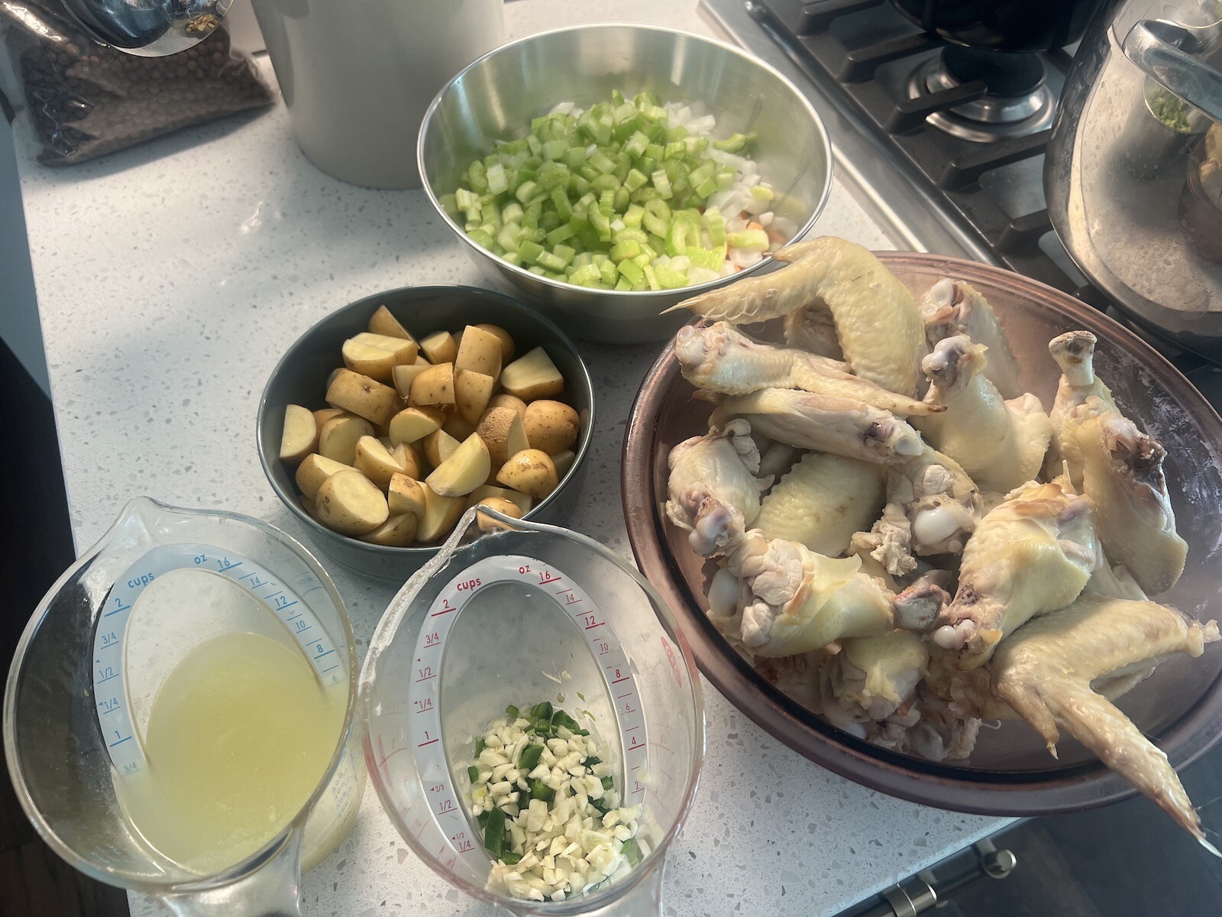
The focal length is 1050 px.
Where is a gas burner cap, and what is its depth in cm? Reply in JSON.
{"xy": [985, 108], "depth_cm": 71.3}
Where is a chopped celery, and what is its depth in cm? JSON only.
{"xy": [611, 197], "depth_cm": 60.9}
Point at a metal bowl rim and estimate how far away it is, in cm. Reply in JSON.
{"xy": [625, 293], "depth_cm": 53.3}
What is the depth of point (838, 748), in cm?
42.6
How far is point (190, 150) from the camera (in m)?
0.706
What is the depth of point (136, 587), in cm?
45.1
